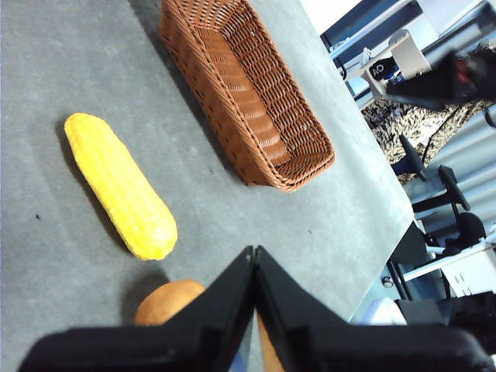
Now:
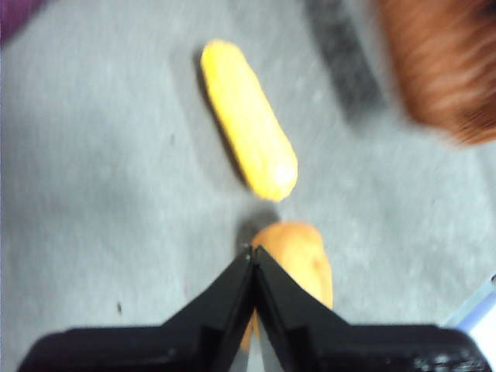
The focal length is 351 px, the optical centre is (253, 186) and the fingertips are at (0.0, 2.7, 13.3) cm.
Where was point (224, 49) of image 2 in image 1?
[87, 119]
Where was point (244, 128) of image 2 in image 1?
[116, 196]
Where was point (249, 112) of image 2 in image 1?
[120, 179]
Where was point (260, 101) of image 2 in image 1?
[131, 166]
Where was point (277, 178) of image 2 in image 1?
[157, 239]
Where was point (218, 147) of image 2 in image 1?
[91, 218]
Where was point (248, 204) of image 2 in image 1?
[131, 271]
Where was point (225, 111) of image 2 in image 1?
[96, 180]
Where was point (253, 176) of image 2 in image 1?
[132, 240]
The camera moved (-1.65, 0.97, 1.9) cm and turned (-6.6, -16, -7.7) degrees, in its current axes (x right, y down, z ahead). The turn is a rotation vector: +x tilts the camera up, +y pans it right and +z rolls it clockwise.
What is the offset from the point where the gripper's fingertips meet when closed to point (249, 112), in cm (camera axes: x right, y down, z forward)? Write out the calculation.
Same point in image 1: (120, 179)
Lens distortion: small, but the shift is too small to rely on once the turn is undone
Depth by eye ≈ 26.9 cm
Right of the camera = (x - centre x) × depth / focal length = (249 - 253) × 26.9 / 351 = -0.3 cm
Down from the camera = (y - centre y) × depth / focal length = (112 - 186) × 26.9 / 351 = -5.7 cm
Offset = (right, down, depth) - fingertips = (-0.3, -5.7, 26.9) - (0.0, 2.7, 13.3) = (-0.3, -8.4, 13.6) cm
Between the fingers? no
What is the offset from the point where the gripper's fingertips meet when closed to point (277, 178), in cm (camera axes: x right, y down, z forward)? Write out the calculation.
Same point in image 1: (157, 239)
Lens distortion: small
Corrected for the turn = (157, 239) rotated by (6.6, 16, 7.7) degrees = (254, 191)
Shift in x = 254 - 277 = -23 px
Pixels from centre = 254 - 253 = 1 px
Depth = (focal length × move right - pixels from centre × move ahead) / shift = (351 × (-1.65) - 1 × 1.9) / (-23) = (-579.15 - 1.9) / (-23) = -581.05 / (-23) = 25.3 cm
Right of the camera = (x - centre x) × depth / focal length = (277 - 253) × 25.3 / 351 = 1.7 cm
Down from the camera = (y - centre y) × depth / focal length = (178 - 186) × 25.3 / 351 = -0.6 cm
Offset = (right, down, depth) - fingertips = (1.7, -0.6, 25.3) - (0.0, 2.7, 13.3) = (1.7, -3.3, 12.0) cm
Between the fingers? no
